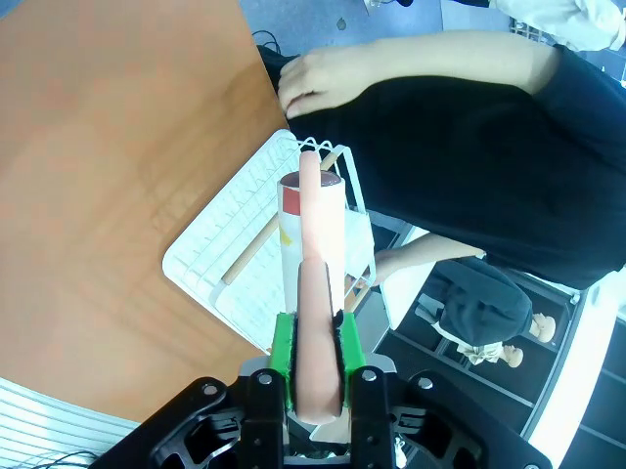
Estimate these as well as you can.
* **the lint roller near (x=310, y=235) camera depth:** 177 mm
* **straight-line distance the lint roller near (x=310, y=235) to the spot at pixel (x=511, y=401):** 4881 mm
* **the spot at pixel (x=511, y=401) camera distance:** 3757 mm
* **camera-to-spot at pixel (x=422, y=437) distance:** 102 mm
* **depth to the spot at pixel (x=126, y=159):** 385 mm
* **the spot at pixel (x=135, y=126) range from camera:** 378 mm
